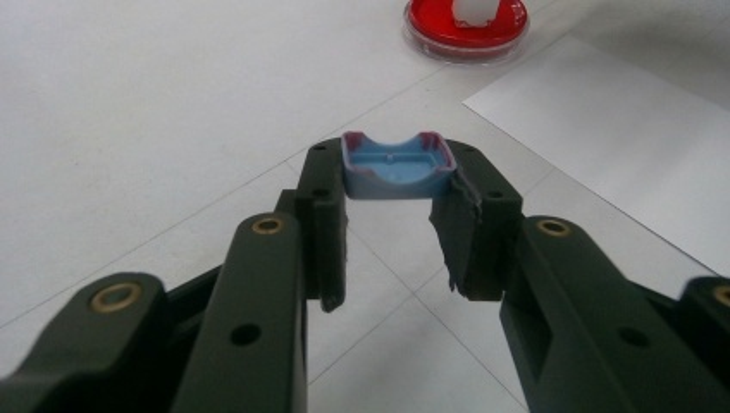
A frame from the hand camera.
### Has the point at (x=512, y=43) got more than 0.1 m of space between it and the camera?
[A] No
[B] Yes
B

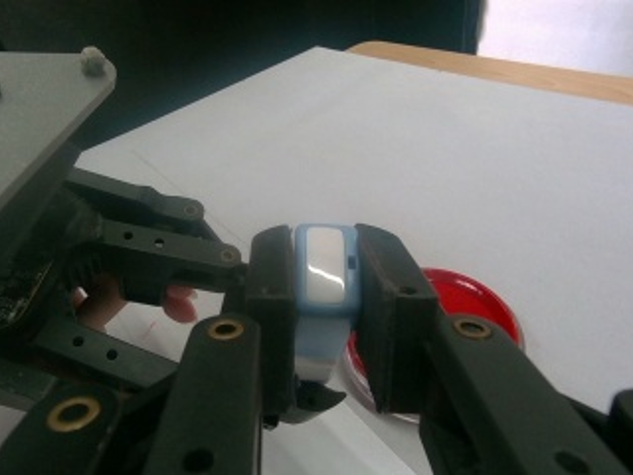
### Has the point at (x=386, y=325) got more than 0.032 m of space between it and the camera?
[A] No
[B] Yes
B

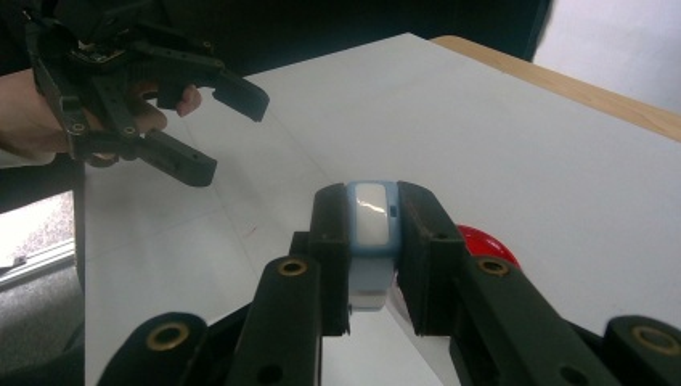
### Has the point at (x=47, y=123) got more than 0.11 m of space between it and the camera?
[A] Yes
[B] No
A

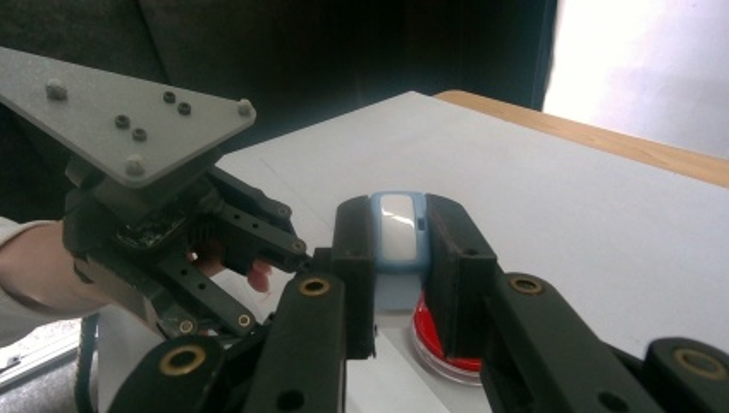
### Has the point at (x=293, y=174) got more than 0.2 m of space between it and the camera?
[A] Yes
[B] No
A

